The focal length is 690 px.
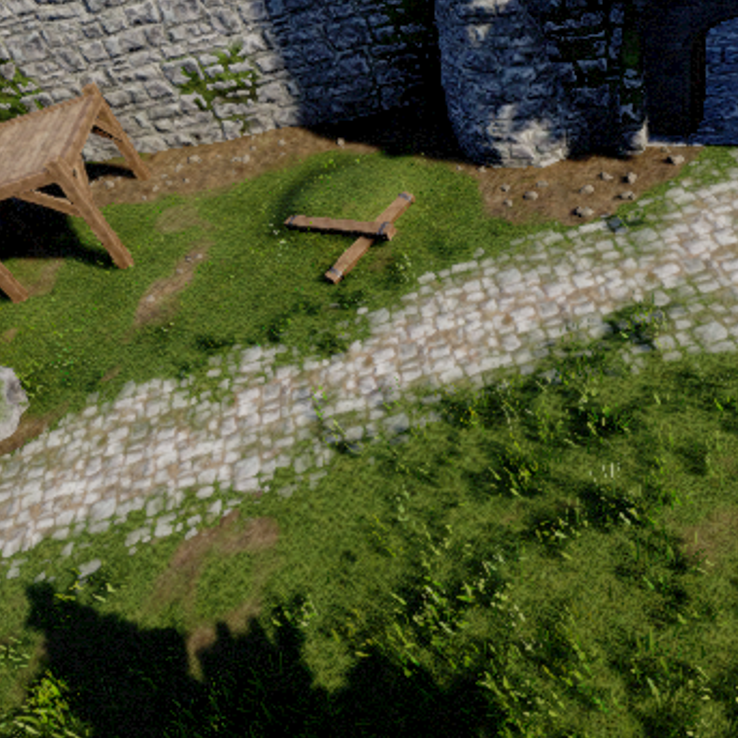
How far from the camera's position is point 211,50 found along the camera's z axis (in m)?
18.1

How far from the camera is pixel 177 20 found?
17.6 meters

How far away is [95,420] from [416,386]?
681 cm

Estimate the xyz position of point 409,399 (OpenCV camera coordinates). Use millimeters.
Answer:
(756, 479, 12482)

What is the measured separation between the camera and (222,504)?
12.3 m

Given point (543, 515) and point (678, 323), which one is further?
point (678, 323)

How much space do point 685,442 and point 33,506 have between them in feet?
38.1

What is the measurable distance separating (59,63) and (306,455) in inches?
572

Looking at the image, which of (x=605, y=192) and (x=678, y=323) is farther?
(x=605, y=192)

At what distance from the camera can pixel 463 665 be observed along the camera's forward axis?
371 inches

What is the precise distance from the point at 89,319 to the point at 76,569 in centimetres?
672

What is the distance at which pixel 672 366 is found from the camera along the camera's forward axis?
1118 centimetres

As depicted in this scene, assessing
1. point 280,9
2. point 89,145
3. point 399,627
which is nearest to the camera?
point 399,627

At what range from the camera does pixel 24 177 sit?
15.6m

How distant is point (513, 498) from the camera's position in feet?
35.0

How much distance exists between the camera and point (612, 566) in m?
9.57

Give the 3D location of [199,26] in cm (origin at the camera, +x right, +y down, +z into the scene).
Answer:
(-455, -920, 1763)

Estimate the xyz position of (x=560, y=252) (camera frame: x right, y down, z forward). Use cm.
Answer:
(391, -240, 1365)

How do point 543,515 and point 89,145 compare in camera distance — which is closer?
point 543,515

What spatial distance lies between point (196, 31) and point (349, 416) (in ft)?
39.2

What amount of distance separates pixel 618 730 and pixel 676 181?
10.4 meters

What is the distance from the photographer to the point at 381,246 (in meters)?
15.4

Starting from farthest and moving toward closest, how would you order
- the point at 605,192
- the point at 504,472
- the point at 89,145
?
the point at 89,145
the point at 605,192
the point at 504,472
